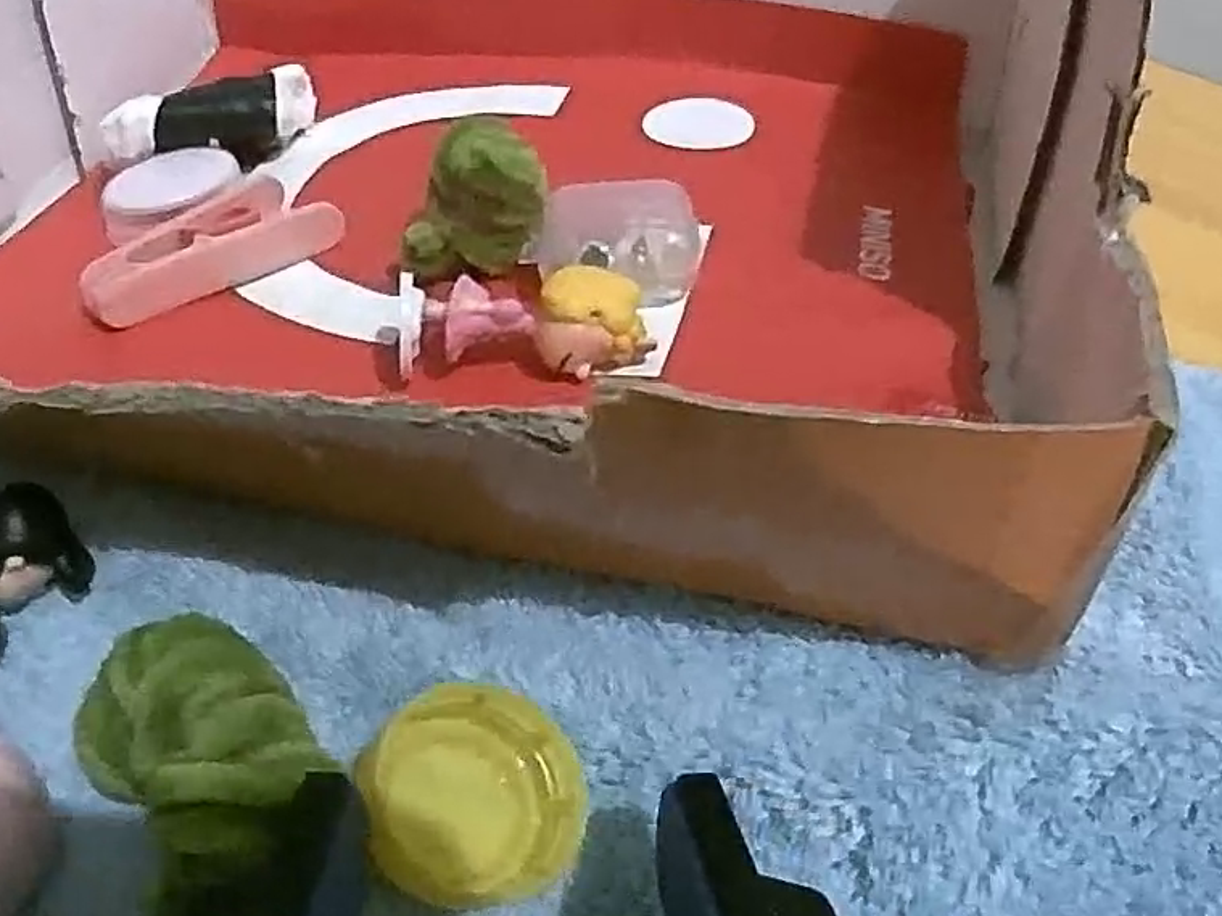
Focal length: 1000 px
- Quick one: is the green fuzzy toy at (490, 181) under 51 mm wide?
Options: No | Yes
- Yes
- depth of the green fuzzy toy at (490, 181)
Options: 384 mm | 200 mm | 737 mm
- 200 mm
